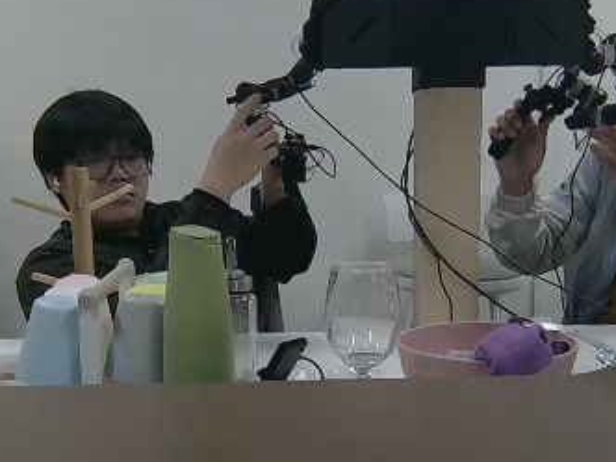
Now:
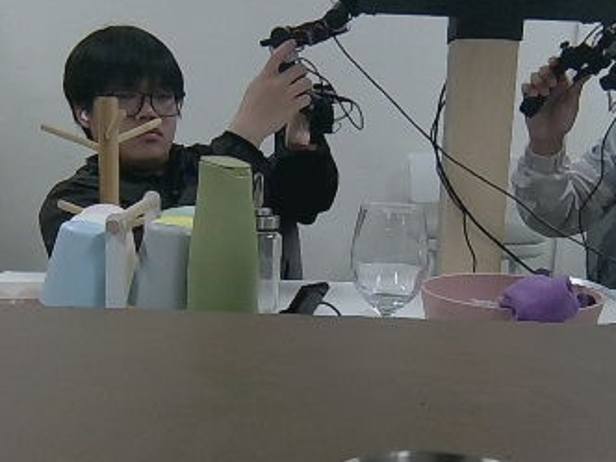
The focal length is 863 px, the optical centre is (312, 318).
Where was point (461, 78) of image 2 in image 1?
[427, 127]
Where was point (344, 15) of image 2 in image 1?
[309, 71]
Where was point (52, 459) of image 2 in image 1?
out of view
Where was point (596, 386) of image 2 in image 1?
[569, 446]
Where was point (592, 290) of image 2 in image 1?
[567, 335]
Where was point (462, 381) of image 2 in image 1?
[436, 447]
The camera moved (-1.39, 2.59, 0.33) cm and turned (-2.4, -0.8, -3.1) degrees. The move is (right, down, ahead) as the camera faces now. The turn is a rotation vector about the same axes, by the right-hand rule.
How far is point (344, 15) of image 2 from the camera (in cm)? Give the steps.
Match in image 1: (309, 71)
Lens distortion: small
With the camera's turn undone = (309, 71) rotated by (2.4, 0.8, 3.1) degrees = (336, 32)
Shift in y = 32 - 15 = 17 px
Pixels from centre = 32 - 318 = -286 px
Depth = (focal length * move down - pixels from centre * move ahead) / shift = (863 * 2.59 - (-286) * 0.33) / 17 = (2235.17 - (-94.38)) / 17 = 2329.55 / 17 = 137.0 cm
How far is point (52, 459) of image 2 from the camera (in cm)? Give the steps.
Match in image 1: out of view, so can't triangulate
Estimated depth ≈ 44.5 cm
